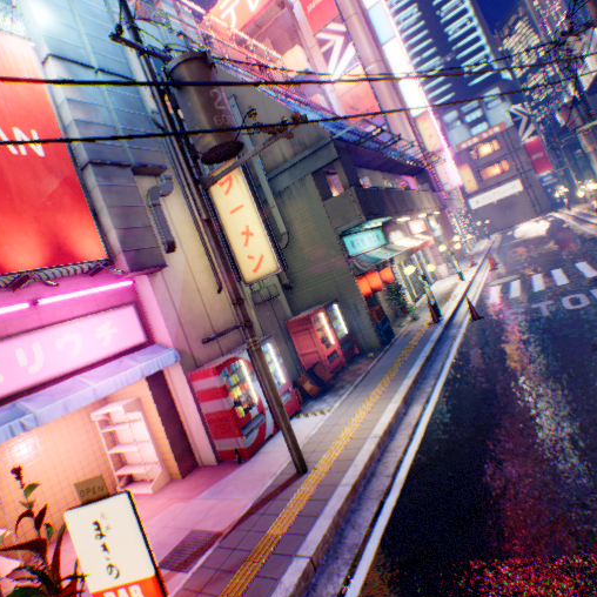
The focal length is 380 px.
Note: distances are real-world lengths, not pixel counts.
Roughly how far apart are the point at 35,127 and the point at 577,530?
10.1m

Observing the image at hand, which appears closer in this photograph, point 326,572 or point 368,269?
point 326,572

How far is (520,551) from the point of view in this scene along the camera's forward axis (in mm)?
4133

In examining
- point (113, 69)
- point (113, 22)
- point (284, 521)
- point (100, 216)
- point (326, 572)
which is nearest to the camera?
point (326, 572)

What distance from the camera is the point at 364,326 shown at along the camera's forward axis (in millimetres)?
13464

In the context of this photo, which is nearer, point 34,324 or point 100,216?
point 34,324

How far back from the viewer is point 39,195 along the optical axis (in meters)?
6.54

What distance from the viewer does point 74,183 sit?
7190 mm

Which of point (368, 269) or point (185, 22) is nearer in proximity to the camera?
point (368, 269)

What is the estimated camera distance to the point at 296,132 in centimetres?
1297

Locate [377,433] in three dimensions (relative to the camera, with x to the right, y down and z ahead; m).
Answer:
(1.41, 2.43, 7.22)

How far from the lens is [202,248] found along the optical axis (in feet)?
33.0

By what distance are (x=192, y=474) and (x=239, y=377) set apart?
2.31 meters

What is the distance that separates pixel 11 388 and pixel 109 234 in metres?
3.33

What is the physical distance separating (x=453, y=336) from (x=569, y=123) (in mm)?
19265

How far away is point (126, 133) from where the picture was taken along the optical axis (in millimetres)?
8382

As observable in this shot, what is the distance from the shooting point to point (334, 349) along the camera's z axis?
12529 millimetres

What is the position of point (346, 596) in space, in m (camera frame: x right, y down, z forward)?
(0.48, 3.15, 4.30)

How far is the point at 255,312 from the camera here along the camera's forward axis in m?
11.2

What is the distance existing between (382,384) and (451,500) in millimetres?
4433

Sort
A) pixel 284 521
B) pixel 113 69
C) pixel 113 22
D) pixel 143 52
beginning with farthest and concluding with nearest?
1. pixel 113 22
2. pixel 113 69
3. pixel 143 52
4. pixel 284 521

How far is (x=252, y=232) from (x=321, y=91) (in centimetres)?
2919

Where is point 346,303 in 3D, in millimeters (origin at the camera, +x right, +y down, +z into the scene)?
(1634, 136, 13599)
